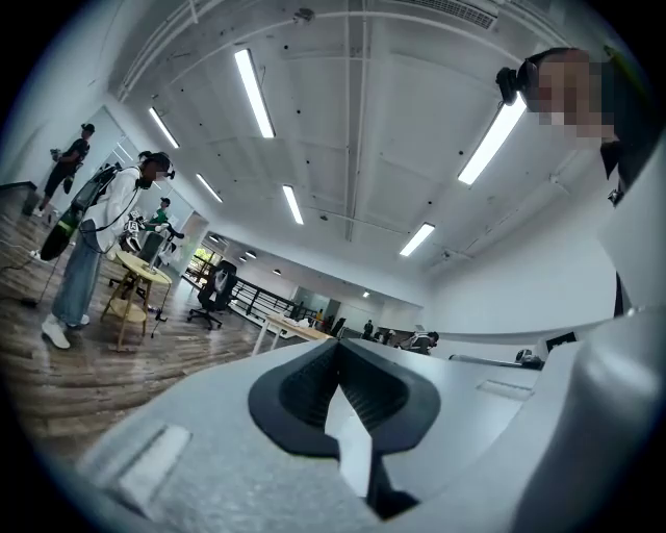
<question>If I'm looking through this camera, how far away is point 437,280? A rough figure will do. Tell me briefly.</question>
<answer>It's 12 ft away.</answer>
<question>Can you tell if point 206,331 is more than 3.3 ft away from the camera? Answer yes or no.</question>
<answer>yes</answer>
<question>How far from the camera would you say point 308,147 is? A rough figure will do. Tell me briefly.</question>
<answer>Approximately 8 ft.</answer>
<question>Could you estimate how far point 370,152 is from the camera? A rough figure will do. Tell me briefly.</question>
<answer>Somewhere near 6 ft.</answer>
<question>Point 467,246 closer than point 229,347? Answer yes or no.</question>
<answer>no</answer>
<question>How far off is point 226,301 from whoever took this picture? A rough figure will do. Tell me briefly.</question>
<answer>That's 7 ft.</answer>
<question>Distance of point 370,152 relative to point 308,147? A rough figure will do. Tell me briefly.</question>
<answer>Around 4 ft.</answer>
